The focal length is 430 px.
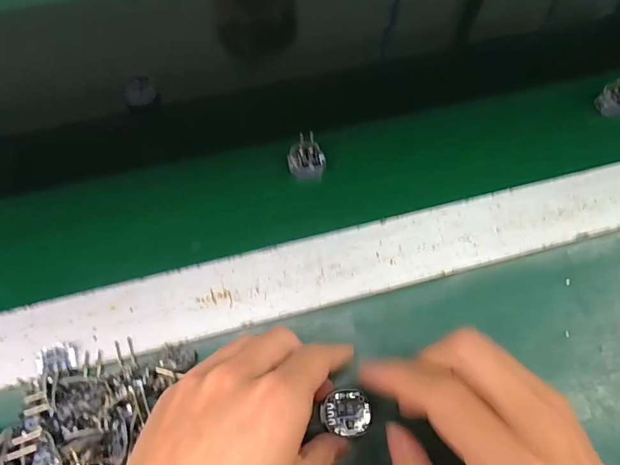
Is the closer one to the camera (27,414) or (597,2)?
(27,414)

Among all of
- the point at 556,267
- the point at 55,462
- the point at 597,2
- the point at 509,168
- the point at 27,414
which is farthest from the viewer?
the point at 597,2

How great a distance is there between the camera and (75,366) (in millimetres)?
268

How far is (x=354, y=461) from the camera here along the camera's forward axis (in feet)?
0.83

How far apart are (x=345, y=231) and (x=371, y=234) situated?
0.062 ft

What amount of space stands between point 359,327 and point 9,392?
221 millimetres

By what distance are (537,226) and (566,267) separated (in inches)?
1.34

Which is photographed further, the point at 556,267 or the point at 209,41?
the point at 209,41

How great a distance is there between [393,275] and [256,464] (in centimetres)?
16.7

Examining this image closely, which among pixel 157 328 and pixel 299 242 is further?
pixel 299 242

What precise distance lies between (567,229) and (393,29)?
68.8cm

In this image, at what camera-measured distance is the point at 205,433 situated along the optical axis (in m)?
0.17

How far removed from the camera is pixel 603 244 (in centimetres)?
31.1

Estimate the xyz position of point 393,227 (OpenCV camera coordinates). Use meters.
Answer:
(0.060, -0.003, 0.315)

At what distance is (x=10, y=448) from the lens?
9.25 inches

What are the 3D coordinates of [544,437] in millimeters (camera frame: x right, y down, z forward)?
(91, 80, 171)

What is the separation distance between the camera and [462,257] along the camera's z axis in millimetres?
307

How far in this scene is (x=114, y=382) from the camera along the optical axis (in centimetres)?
26.5

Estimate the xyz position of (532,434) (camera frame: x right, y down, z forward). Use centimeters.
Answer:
(8.6, 7.8, 17.0)

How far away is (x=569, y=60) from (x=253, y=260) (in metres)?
0.72

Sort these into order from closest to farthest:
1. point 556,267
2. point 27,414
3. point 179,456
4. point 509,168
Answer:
point 179,456, point 27,414, point 556,267, point 509,168

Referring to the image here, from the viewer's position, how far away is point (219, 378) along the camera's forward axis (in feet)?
0.61

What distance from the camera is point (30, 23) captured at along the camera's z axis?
51.8cm
